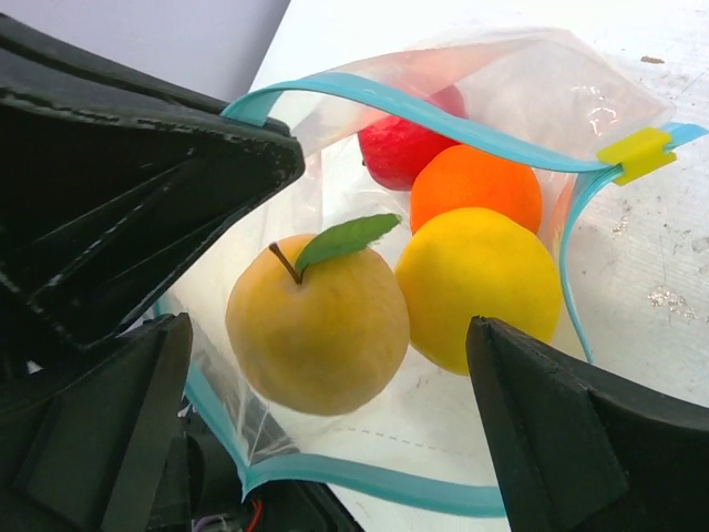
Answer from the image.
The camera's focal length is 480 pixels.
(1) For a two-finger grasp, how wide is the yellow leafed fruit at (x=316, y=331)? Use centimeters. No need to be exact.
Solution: 7 centimeters.
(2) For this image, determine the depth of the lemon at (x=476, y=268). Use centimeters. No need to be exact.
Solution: 19 centimeters.
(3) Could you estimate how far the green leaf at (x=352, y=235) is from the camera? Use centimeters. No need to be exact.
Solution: 19 centimeters.
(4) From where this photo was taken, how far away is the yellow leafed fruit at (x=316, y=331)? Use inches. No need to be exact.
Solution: 7 inches.
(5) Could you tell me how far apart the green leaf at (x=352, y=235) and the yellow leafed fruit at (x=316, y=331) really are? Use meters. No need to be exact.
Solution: 0.04 meters.
